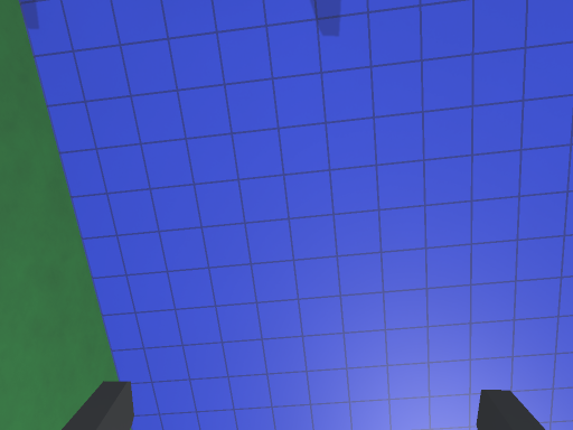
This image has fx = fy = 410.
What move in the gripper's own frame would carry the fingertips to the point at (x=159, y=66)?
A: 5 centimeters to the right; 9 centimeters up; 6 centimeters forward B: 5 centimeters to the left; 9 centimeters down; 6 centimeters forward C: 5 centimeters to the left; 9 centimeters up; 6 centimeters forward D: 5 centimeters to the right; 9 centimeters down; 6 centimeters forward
C: 5 centimeters to the left; 9 centimeters up; 6 centimeters forward

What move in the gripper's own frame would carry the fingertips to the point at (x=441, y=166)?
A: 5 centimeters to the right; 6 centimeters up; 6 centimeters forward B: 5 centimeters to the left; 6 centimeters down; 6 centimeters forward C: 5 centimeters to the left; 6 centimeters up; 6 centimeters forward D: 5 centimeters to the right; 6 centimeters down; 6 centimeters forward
A: 5 centimeters to the right; 6 centimeters up; 6 centimeters forward

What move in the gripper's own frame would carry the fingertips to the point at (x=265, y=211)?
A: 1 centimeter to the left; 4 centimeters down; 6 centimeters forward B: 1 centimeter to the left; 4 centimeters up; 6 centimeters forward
B: 1 centimeter to the left; 4 centimeters up; 6 centimeters forward

